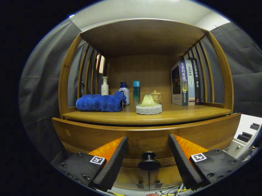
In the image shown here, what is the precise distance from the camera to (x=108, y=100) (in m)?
0.289

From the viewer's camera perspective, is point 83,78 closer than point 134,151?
No

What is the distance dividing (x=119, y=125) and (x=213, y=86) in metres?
0.380

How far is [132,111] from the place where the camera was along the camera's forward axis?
30.6cm

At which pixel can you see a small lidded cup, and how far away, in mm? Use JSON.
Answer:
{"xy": [156, 96], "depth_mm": 462}

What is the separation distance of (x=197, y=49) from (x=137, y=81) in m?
0.397

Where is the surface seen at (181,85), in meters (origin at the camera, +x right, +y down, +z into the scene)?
(0.228, -0.067, 0.356)

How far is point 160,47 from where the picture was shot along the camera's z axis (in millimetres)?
435

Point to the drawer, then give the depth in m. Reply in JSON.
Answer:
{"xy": [145, 136], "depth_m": 0.144}

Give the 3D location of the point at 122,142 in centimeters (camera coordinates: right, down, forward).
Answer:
(-1.6, 7.9, 12.3)

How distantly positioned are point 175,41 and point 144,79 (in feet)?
1.096

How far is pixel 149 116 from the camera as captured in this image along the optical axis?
0.217 meters

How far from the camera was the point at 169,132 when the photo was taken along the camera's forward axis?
13.7cm

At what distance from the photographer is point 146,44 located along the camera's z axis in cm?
40.2

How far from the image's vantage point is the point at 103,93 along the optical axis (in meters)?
0.500

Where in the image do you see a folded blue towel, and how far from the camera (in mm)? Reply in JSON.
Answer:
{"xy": [100, 102], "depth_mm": 285}

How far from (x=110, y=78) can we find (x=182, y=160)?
60.8 cm

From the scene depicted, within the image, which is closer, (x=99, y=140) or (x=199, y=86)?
(x=99, y=140)

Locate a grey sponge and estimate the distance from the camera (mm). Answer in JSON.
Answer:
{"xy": [148, 110], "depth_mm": 238}

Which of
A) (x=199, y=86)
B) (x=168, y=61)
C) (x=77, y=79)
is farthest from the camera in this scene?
(x=77, y=79)

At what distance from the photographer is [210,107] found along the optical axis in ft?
0.775
